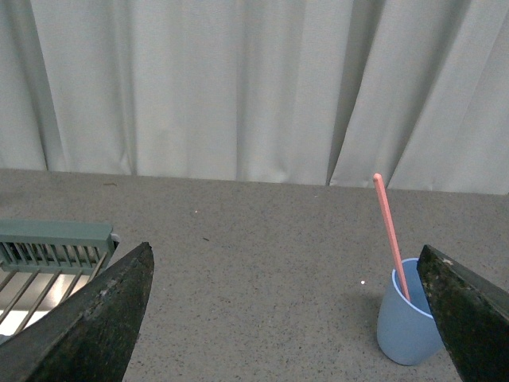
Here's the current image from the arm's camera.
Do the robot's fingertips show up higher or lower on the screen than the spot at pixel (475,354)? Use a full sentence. The robot's fingertips are higher in the 2D image.
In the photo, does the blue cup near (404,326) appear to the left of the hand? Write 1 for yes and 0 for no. 0
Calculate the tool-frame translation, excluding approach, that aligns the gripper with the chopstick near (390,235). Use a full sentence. To line the gripper up with the chopstick near (390,235) in its own frame, it should move 0.116 m to the right and 0.106 m down.
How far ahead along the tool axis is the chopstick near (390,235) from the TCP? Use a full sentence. Counting only the direction the gripper points, the chopstick near (390,235) is ahead of the jaw tips by 0.155 m.
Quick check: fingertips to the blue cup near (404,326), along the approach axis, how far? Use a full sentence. Moving straight along its axis, the tool tip reaches the level of the blue cup near (404,326) after 0.129 m.
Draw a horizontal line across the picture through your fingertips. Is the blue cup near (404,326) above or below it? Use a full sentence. In the picture, the blue cup near (404,326) is below the fingertips.
